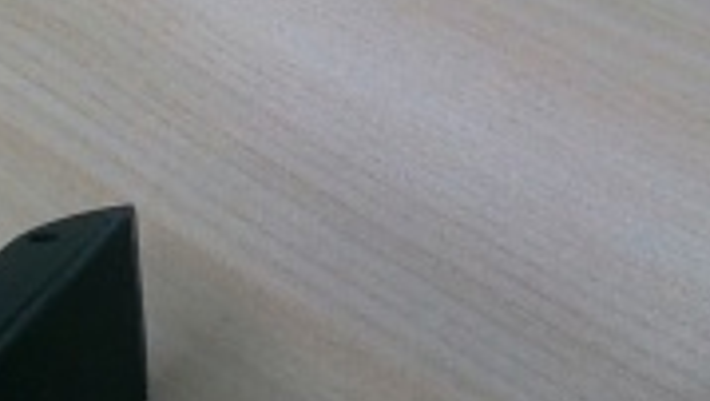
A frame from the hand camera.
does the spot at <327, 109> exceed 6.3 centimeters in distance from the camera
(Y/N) Y
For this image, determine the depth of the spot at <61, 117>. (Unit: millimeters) Around 121 millimeters.
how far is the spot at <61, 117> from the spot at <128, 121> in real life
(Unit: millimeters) It's about 9 millimeters.
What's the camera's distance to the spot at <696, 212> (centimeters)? Around 11.0 centimeters.
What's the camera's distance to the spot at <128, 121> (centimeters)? The depth is 12.1 centimeters.
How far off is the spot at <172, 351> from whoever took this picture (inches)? 4.2 inches or so.
